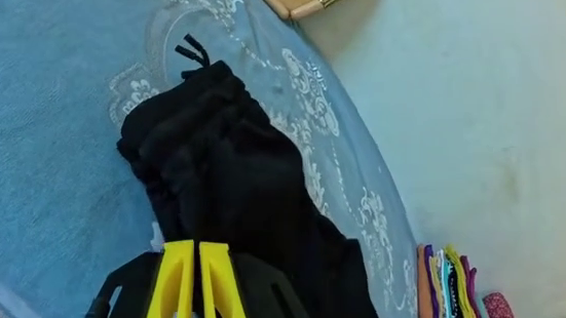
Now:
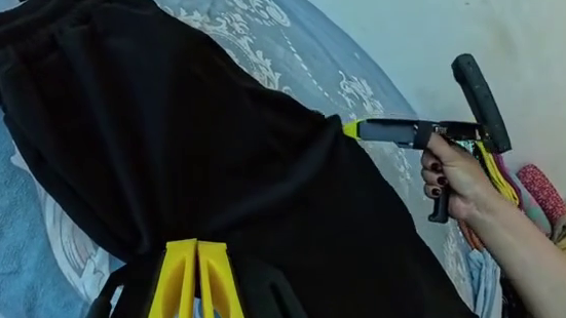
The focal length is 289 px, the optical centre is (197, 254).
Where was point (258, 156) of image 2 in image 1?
[303, 275]
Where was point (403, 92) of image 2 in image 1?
[406, 209]
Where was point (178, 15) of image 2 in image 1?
[268, 116]
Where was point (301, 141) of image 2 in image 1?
[329, 261]
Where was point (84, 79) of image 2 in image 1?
[225, 198]
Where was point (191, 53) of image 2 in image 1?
[290, 188]
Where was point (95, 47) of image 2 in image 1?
[235, 168]
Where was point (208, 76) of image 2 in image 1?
[293, 208]
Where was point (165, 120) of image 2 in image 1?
[265, 245]
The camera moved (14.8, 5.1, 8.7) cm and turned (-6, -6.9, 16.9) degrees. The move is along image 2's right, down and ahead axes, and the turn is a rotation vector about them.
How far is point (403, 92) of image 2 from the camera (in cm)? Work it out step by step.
Match in image 1: (406, 209)
Lens distortion: too large to triangulate
Depth ~ 107.2 cm
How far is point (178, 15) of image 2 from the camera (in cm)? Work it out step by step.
Match in image 1: (268, 116)
Lens distortion: too large to triangulate
Depth ~ 42.2 cm
